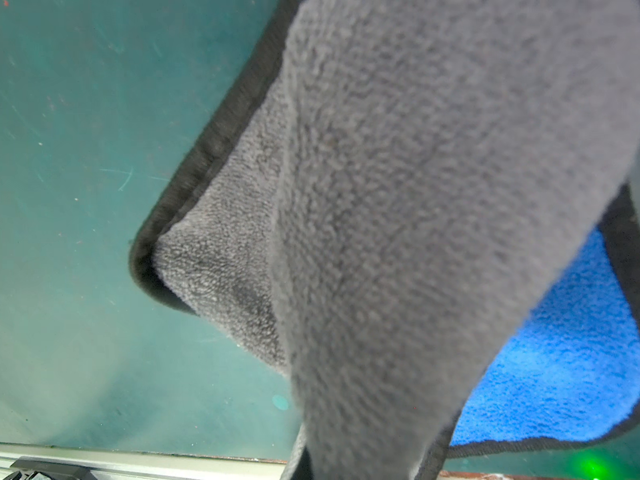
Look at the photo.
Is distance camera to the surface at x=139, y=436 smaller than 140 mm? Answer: no
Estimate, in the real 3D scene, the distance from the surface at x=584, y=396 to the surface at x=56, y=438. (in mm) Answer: about 505 mm
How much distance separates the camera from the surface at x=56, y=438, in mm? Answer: about 338 mm
